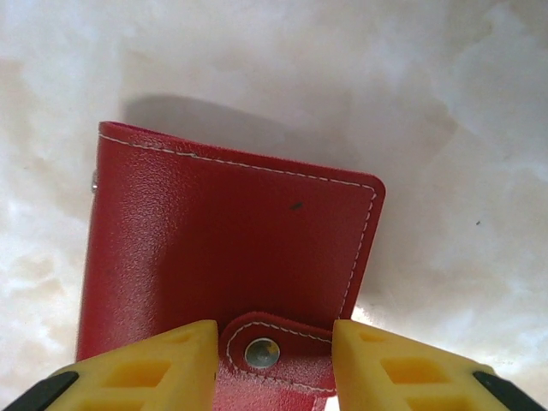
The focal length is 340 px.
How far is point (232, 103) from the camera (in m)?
0.094
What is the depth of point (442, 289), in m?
0.108
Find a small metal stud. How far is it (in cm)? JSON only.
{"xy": [261, 354], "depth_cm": 9.2}
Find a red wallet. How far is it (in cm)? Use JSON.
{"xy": [248, 241], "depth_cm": 8.8}
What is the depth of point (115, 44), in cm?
9.1
